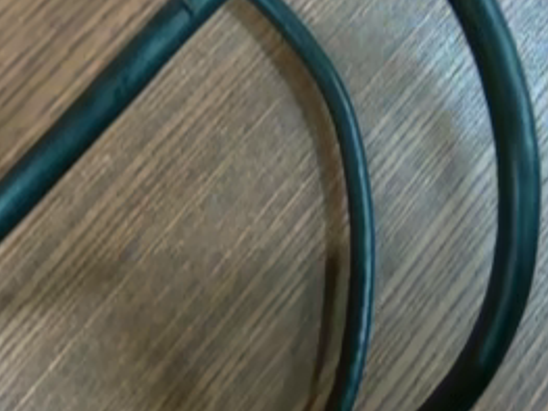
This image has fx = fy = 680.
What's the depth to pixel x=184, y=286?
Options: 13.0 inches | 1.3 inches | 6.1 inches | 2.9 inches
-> 6.1 inches
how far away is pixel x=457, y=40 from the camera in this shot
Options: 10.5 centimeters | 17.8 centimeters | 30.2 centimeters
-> 17.8 centimeters
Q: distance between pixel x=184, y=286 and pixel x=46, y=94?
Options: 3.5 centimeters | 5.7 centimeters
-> 5.7 centimeters
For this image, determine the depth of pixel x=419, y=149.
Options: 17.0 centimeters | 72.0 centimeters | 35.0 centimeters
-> 17.0 centimeters
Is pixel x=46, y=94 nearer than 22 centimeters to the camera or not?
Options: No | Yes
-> Yes
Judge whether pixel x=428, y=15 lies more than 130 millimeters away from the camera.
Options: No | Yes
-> Yes
